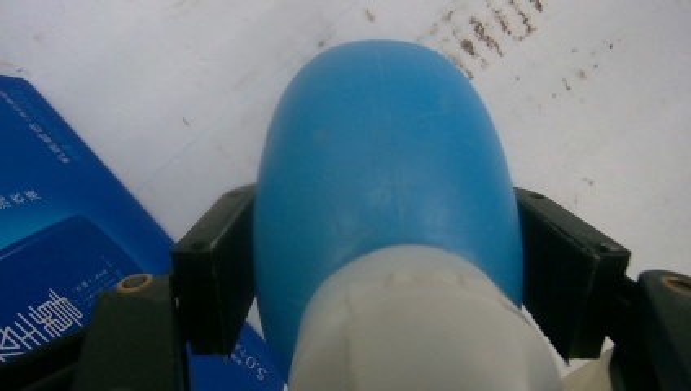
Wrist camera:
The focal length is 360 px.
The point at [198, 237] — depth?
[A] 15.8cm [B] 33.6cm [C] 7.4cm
C
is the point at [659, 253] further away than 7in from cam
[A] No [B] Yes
B
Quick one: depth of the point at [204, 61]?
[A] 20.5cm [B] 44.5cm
A
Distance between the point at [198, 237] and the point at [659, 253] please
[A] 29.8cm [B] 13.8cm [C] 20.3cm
A
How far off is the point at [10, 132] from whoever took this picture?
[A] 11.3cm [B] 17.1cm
B
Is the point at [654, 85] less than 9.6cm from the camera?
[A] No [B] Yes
A
